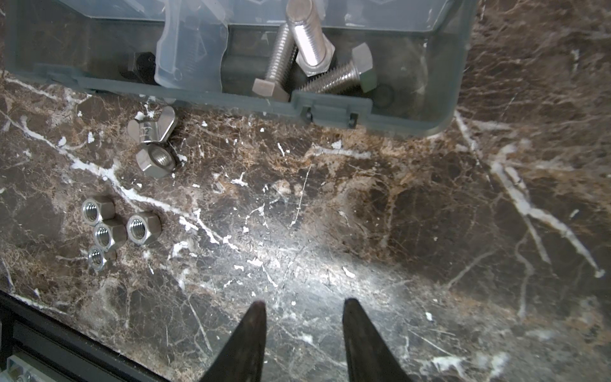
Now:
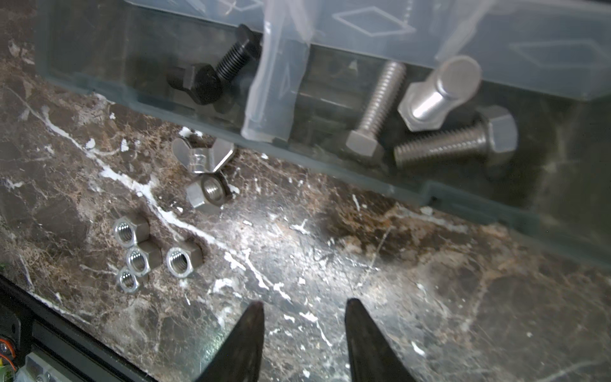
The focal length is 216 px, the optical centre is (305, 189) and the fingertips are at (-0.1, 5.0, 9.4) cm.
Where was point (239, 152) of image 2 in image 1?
[183, 124]
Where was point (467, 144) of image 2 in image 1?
[344, 76]
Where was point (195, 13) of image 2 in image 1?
[138, 15]
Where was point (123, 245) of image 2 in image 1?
[90, 225]
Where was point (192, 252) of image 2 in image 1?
[149, 219]
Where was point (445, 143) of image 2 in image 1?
[330, 79]
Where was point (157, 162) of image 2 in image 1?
[118, 147]
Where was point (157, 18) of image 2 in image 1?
[112, 26]
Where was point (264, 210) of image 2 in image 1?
[208, 171]
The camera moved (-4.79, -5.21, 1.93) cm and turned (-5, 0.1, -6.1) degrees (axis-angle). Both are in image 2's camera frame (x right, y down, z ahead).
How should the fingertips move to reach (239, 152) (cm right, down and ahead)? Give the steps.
Match in image 1: (183, 124)
Lens distortion: small
Without the rotation = (183, 124) rotated by (5, -0.1, 6.1) degrees = (187, 90)
Shift in y = 90 - 152 = -62 px
Pixels from centre = 90 - 189 = -99 px
Depth = (focal length · move down - pixels from centre · move ahead) / shift = (216 · (-5.21) - (-99) · 1.93) / (-62) = (-1125.36 - (-191.07)) / (-62) = -934.29 / (-62) = 15.1 cm
Right of the camera = (x - centre x) · depth / focal length = (239 - 305) · 15.1 / 216 = -4.6 cm
Down from the camera = (y - centre y) · depth / focal length = (152 - 189) · 15.1 / 216 = -2.6 cm
From the fingertips = (right, down, depth) - fingertips = (-4.6, -2.6, 15.1) - (-0.1, 5.0, 9.4) = (-4.5, -7.6, 5.7) cm
Between the fingers? no
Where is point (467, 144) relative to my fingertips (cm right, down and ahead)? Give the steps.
Match in image 1: (344, 76)
Lens distortion: small
Without the rotation = (344, 76) rotated by (5, -0.1, 6.1) degrees = (359, 56)
Shift in x = 359 - 467 = -108 px
Pixels from centre = 359 - 305 = 54 px
Depth = (focal length · move right - pixels from centre · move ahead) / shift = (216 · (-4.79) - 54 · 1.93) / (-108) = (-1034.64 - 104.22) / (-108) = -1138.86 / (-108) = 10.5 cm
Right of the camera = (x - centre x) · depth / focal length = (467 - 305) · 10.5 / 216 = 7.9 cm
Down from the camera = (y - centre y) · depth / focal length = (144 - 189) · 10.5 / 216 = -2.2 cm
From the fingertips = (right, down, depth) - fingertips = (7.9, -2.2, 10.5) - (-0.1, 5.0, 9.4) = (8.0, -7.2, 1.1) cm
Between the fingers? no
